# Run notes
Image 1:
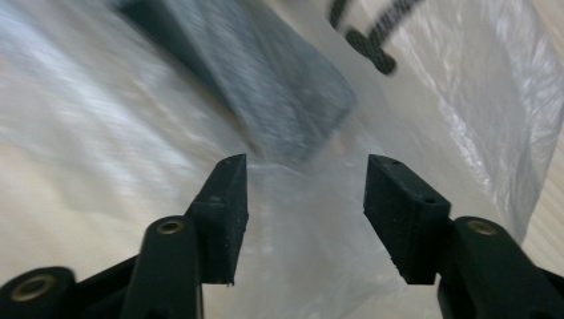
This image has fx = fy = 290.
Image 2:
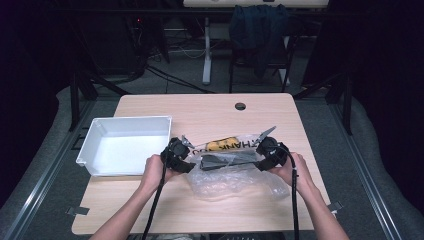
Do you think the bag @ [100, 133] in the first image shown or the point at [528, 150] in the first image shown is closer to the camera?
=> the bag @ [100, 133] in the first image shown
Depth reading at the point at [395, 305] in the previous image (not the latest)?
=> roughly 7.0 inches
